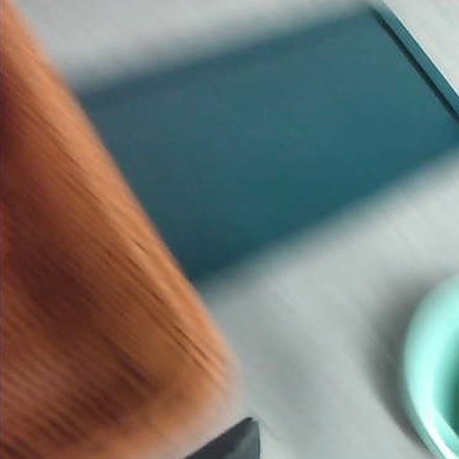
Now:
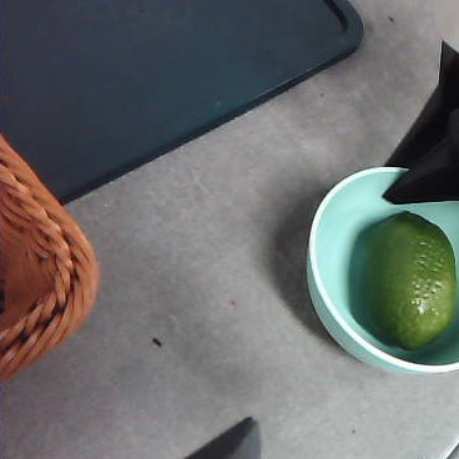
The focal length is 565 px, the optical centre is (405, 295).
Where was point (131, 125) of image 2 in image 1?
[269, 224]
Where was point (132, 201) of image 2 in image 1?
[263, 294]
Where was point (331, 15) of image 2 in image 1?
[451, 123]
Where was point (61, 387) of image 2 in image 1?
out of view
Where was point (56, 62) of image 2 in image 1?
[212, 166]
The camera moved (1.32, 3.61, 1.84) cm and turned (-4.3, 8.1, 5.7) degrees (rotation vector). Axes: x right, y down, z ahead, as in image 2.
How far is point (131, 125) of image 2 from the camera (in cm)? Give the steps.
Match in image 1: (269, 224)
Lens distortion: small
Corrected for the turn = (269, 224) rotated by (4.3, -8.1, -5.7) degrees = (170, 195)
Disparity in y = 195 - 125 = 70 px
Pixels from centre = 195 - 295 = -100 px
Depth = (focal length × move down - pixels from centre × move ahead) / disparity = (565 × 3.61 - (-100) × 1.84) / 70 = (2039.65 - (-184)) / 70 = 2223.65 / 70 = 31.8 cm
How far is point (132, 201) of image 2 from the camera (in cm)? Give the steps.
Match in image 1: (263, 294)
Lens distortion: small
Corrected for the turn = (263, 294) rotated by (4.3, -8.1, -5.7) degrees = (173, 269)
Disparity in y = 269 - 201 = 68 px
Pixels from centre = 269 - 295 = -26 px
Depth = (focal length × move down - pixels from centre × move ahead) / disparity = (565 × 3.61 - (-26) × 1.84) / 68 = (2039.65 - (-47.84)) / 68 = 2087.49 / 68 = 30.7 cm
